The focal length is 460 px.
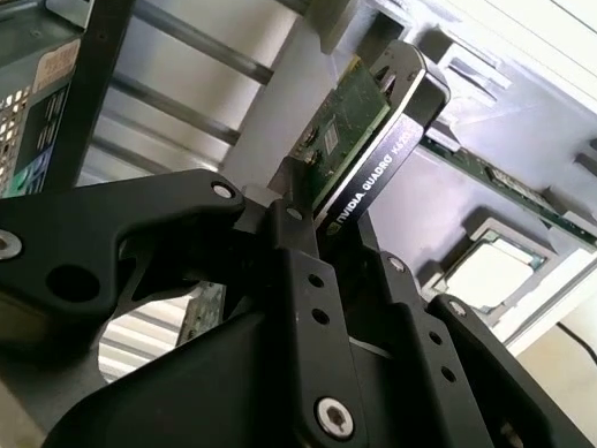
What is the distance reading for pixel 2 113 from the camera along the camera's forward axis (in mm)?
163

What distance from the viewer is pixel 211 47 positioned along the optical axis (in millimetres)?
225

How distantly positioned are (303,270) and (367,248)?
0.038m

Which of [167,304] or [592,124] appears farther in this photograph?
[167,304]

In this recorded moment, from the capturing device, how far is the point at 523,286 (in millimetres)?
298

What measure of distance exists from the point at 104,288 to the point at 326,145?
3.61 inches

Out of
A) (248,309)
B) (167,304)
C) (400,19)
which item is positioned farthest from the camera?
(167,304)

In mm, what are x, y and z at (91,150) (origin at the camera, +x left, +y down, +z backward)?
(117, -42, -256)

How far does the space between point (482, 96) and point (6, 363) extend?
207mm

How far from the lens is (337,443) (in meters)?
0.059

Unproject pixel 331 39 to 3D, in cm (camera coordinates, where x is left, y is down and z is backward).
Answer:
(-1.4, -7.7, -18.8)

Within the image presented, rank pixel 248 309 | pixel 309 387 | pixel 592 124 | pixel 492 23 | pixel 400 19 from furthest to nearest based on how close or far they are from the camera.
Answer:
pixel 592 124 > pixel 492 23 > pixel 400 19 > pixel 248 309 > pixel 309 387

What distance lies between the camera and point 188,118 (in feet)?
0.806

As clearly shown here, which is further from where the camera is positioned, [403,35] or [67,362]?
[403,35]

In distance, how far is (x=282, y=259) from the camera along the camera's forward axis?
0.097 m

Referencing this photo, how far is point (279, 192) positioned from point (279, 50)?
11.7cm

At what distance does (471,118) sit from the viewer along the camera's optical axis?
0.238 meters

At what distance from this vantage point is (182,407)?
0.061 meters

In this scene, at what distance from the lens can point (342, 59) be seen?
22.3 centimetres

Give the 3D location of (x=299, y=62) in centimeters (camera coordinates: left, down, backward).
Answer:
(0.0, -8.1, -22.6)

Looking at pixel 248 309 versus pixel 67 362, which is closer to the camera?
pixel 67 362

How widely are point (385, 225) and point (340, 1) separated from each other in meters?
0.131

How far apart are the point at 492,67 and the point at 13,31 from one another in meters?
0.200
